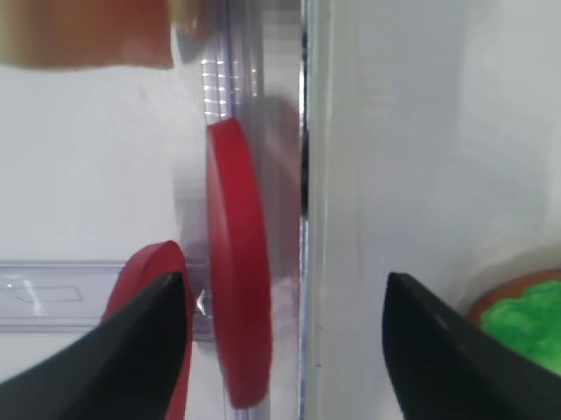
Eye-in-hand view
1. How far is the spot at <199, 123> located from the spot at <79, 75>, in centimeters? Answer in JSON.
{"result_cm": 4.8}
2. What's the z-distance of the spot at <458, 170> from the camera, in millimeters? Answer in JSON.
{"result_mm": 173}
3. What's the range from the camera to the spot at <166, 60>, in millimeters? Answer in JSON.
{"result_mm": 164}
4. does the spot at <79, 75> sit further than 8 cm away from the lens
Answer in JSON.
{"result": true}
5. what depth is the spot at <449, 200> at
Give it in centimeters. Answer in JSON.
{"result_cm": 17.7}
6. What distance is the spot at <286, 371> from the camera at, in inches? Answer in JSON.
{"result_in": 8.0}
